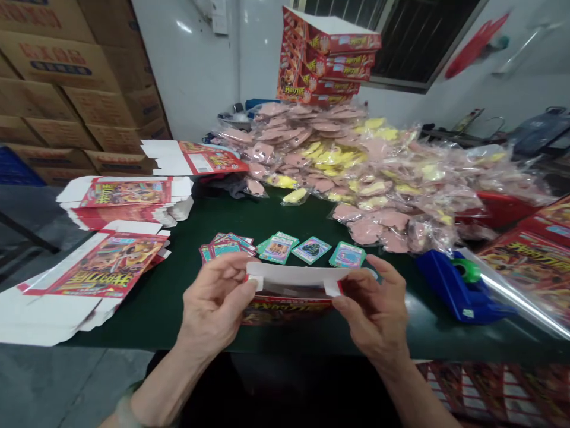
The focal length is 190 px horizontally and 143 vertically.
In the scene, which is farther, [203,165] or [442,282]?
[203,165]

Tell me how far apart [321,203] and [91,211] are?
1.899ft

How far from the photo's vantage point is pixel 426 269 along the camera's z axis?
1.366 feet

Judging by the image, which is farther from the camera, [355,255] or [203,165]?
[203,165]

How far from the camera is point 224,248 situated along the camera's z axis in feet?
1.26

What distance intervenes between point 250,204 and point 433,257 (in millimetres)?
465

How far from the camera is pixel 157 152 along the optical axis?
582 mm

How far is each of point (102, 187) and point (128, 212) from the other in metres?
0.09

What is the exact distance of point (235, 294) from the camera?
0.17 metres

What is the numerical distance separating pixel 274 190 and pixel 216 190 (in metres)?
0.20

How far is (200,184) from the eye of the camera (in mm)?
574

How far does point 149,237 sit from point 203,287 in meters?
0.27

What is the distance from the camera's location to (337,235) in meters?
0.50

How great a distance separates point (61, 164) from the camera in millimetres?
1466

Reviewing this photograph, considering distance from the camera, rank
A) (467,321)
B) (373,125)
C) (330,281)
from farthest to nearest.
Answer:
(373,125) > (467,321) > (330,281)

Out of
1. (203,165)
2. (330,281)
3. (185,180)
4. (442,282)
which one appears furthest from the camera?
(203,165)

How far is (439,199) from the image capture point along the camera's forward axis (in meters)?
0.42

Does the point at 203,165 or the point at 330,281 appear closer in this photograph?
the point at 330,281

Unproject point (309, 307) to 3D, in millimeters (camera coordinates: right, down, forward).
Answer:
(26, 133, 202)

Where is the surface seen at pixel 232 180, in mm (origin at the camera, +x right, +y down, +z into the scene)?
(-178, -149, 627)

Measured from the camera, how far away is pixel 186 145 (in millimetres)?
678

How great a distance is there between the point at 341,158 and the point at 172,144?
0.60m

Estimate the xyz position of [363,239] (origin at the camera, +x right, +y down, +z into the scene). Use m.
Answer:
(0.188, 0.081, 0.463)
